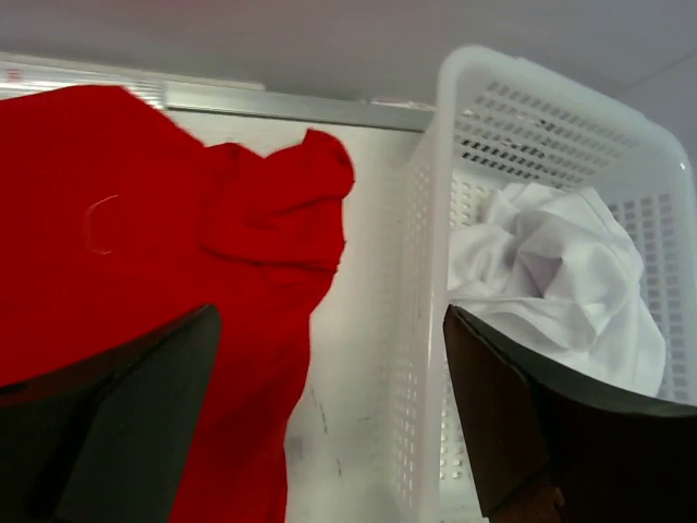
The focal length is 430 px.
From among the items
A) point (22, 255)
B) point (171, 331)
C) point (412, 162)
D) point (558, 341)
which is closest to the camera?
point (171, 331)

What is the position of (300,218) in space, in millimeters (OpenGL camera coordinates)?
(-35, 36, -307)

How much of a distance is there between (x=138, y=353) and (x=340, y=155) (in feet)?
0.816

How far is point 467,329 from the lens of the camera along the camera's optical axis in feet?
0.403

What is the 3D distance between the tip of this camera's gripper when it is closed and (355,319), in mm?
182

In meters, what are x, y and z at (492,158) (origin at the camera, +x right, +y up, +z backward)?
(0.127, 0.096, -0.374)

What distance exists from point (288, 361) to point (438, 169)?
16.2 cm

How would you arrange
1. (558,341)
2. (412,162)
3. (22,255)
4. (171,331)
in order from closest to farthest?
(171,331), (22,255), (558,341), (412,162)

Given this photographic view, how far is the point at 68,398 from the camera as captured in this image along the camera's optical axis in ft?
0.230

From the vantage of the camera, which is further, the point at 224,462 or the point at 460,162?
the point at 460,162

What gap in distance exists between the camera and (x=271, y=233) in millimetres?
299

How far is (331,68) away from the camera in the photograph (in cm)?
33.2

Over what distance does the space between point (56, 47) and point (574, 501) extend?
0.352 metres

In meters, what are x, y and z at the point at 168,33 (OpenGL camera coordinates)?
(-0.117, 0.152, -0.272)

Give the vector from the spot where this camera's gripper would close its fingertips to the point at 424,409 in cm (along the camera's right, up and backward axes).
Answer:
(4.9, -6.3, -9.2)

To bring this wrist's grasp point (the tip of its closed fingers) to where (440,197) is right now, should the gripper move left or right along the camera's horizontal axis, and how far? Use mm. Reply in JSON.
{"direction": "right", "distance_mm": 61}

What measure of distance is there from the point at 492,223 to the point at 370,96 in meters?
0.154

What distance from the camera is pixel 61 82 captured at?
0.895 feet

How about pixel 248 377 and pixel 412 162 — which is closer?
pixel 248 377

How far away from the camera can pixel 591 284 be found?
0.964 feet

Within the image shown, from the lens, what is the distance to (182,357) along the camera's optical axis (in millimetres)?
117

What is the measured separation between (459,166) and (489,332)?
0.291 m

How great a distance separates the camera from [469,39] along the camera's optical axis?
12.55 inches

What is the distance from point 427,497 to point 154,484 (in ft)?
0.577

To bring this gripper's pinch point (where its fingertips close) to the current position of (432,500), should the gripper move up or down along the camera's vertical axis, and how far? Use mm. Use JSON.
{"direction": "down", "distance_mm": 111}

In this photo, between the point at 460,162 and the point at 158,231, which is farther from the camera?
the point at 460,162

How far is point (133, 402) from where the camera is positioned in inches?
3.57
